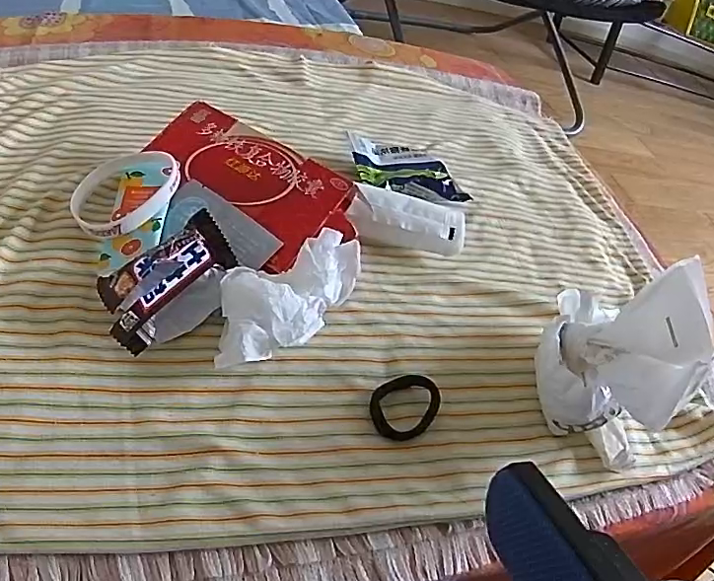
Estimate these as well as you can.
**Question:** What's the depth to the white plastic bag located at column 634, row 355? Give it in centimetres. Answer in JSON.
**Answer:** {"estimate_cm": 32.8}

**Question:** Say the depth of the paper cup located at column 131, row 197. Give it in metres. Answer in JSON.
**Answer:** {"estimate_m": 0.343}

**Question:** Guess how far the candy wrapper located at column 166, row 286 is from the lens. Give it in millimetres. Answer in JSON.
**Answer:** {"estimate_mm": 305}

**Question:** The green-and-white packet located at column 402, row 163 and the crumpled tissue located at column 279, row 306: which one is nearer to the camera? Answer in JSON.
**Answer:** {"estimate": "crumpled tissue"}

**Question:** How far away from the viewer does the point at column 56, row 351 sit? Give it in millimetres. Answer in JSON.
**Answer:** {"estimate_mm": 286}

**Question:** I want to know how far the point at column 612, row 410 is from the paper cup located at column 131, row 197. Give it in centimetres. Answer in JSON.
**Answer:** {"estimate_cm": 31.3}

